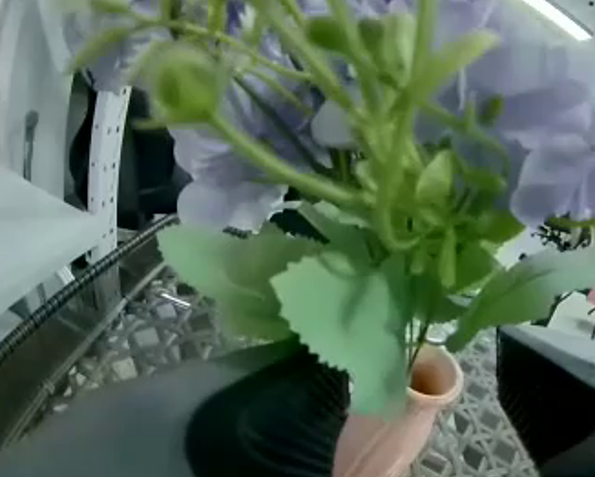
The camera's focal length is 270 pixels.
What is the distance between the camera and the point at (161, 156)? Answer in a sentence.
Relative to the camera, the point at (161, 156) sits at a depth of 0.802 m.

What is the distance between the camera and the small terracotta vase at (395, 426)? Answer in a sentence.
Relative to the camera, the small terracotta vase at (395, 426) sits at a depth of 0.133 m.

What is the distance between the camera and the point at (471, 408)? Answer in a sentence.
Relative to the camera, the point at (471, 408) sits at a depth of 0.244 m.

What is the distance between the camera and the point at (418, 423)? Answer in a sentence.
Relative to the camera, the point at (418, 423) sits at a depth of 0.127 m.

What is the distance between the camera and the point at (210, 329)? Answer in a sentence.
Relative to the camera, the point at (210, 329) sits at a depth of 0.305 m.

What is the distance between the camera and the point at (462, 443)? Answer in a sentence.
Relative to the camera, the point at (462, 443) sits at a depth of 0.210 m.

